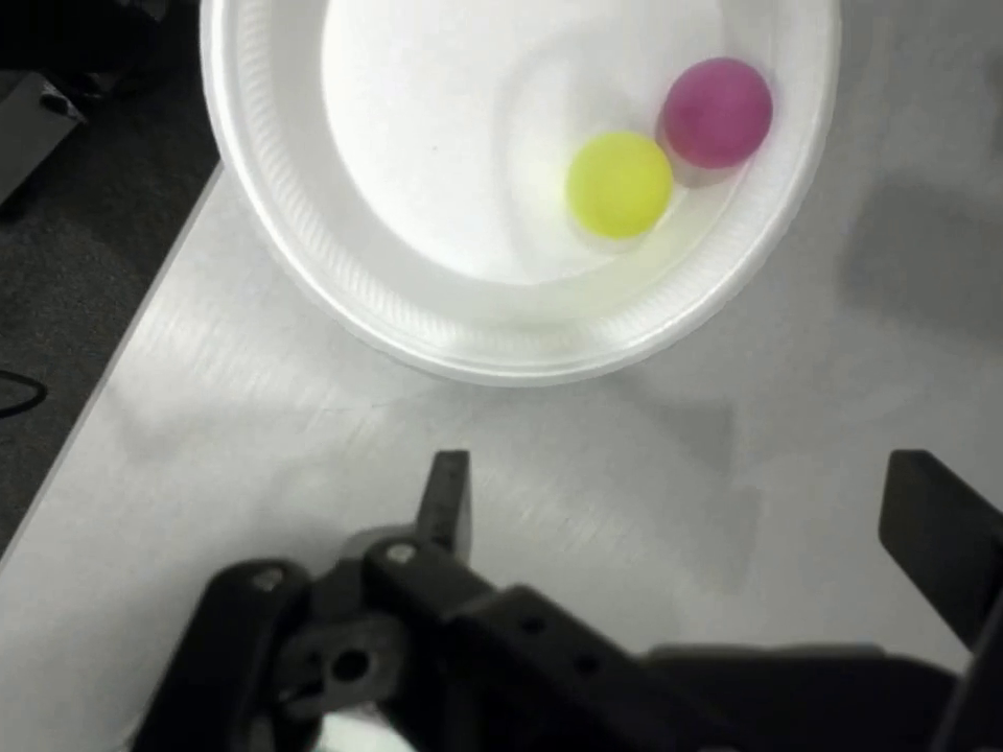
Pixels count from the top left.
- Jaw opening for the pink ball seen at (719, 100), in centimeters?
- 3.9 centimeters
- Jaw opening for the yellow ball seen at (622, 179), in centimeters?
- 3.9 centimeters
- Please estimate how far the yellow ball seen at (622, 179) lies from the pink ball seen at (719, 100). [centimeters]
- 4.4 centimeters
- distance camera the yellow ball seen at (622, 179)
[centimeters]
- 28.2 centimeters
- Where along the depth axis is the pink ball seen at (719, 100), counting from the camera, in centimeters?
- 27.5 centimeters
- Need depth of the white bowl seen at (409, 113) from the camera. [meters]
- 0.286 meters
